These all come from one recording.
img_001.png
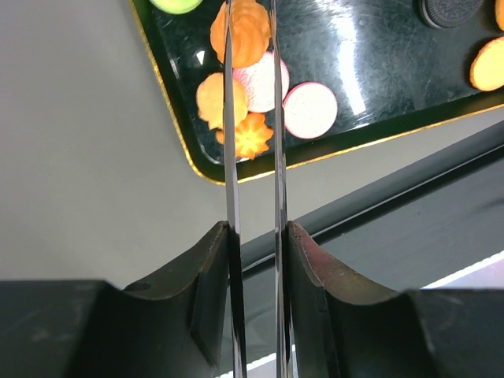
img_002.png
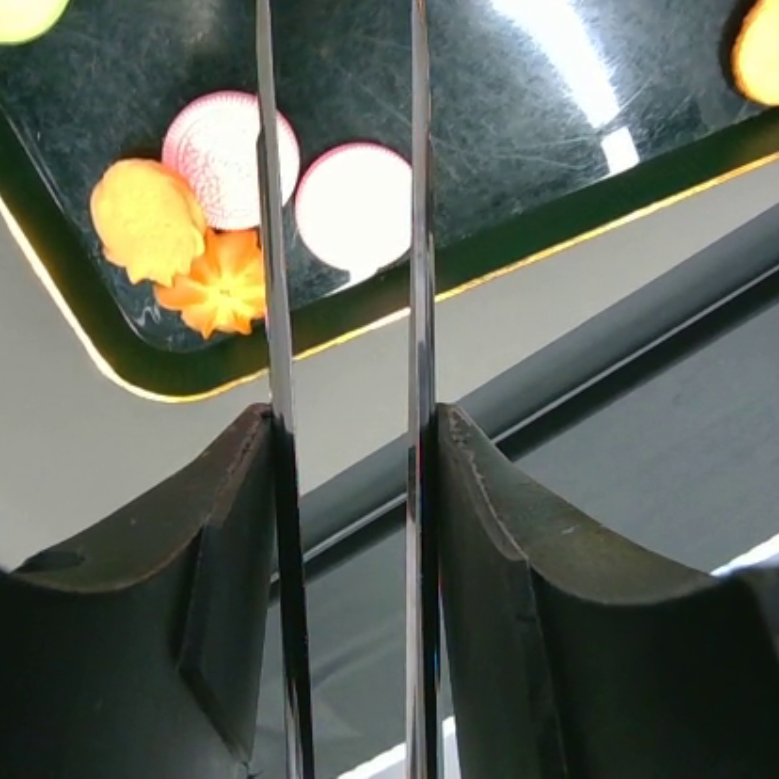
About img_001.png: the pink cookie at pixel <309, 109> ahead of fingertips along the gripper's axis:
12.7 cm
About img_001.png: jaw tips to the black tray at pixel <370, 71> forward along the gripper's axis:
15.1 cm
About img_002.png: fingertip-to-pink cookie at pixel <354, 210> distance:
12.2 cm
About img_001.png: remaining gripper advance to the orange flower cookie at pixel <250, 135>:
10.9 cm
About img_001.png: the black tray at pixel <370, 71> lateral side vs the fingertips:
Right
